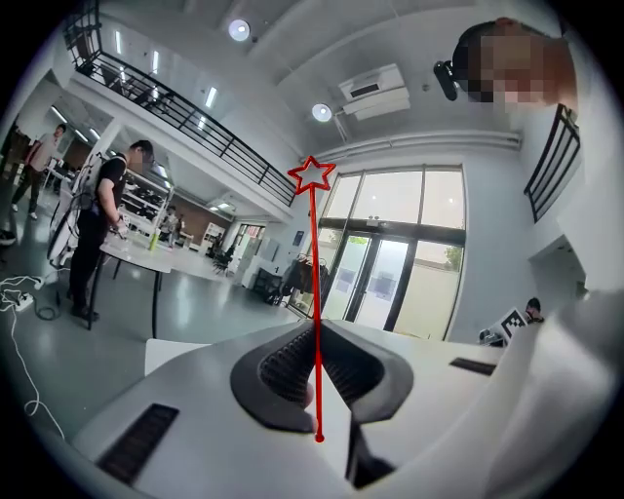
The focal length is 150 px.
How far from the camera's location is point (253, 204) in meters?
3.839

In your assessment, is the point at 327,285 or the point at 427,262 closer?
the point at 427,262

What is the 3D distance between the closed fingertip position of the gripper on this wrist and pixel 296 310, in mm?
3857

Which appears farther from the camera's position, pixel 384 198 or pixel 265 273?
pixel 265 273

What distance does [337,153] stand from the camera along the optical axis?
4.004 meters

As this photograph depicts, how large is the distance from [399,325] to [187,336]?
3142 millimetres

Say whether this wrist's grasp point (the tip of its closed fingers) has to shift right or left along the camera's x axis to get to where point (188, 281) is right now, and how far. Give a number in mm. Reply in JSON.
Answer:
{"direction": "left", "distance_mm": 2637}

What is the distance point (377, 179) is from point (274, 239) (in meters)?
3.599

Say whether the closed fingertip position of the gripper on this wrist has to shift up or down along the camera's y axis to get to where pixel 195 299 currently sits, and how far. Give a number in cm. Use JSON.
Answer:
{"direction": "down", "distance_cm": 80.2}

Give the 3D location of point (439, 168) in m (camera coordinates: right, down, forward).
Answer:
(2.923, -1.881, 2.591)

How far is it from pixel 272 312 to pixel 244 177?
3263 mm

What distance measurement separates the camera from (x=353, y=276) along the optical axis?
312.1 cm

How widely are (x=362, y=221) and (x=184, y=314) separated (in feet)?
12.274

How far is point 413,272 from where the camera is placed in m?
2.457

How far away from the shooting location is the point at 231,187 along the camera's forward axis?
10.306ft

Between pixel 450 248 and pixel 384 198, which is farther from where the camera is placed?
pixel 384 198

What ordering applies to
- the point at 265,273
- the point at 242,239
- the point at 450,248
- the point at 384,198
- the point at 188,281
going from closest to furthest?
the point at 450,248 < the point at 188,281 < the point at 384,198 < the point at 265,273 < the point at 242,239

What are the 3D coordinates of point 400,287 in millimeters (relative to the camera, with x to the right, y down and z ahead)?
(1599, 746, 2480)

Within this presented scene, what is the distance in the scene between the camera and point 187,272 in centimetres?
293.8

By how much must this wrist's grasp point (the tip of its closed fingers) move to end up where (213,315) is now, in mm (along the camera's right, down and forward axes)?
(-1517, 949, 1723)

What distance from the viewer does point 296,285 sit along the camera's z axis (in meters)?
3.247

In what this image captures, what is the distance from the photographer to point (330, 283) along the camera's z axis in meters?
3.361

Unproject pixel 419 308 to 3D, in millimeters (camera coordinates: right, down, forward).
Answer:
(1871, 1076, 2193)

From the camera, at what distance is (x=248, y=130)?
334.4cm

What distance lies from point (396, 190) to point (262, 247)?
4010 millimetres

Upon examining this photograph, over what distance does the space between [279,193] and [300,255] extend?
206.7cm

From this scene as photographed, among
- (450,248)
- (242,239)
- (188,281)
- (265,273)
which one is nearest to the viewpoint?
(450,248)
